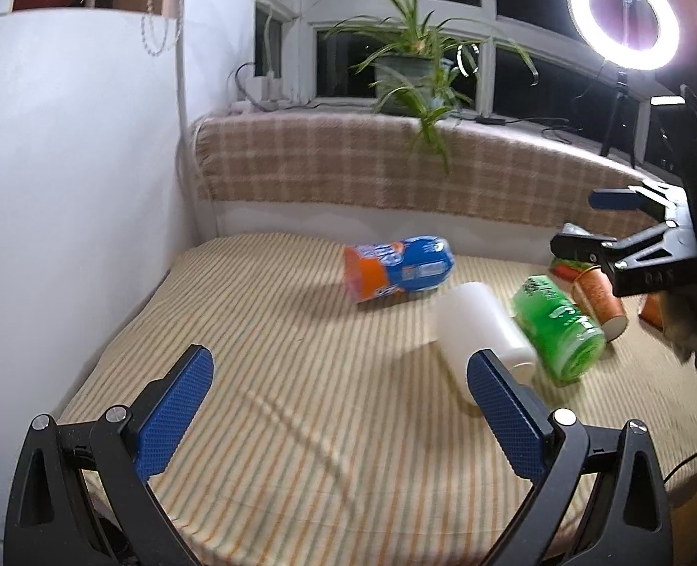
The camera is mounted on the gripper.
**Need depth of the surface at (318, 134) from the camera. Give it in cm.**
41.0cm

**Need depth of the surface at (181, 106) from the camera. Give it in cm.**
39.4cm

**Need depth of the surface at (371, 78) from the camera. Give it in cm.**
97.5cm

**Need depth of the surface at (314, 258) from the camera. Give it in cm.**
45.7cm

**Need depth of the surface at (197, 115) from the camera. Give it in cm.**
43.7cm

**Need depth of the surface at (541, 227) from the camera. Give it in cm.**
43.3cm

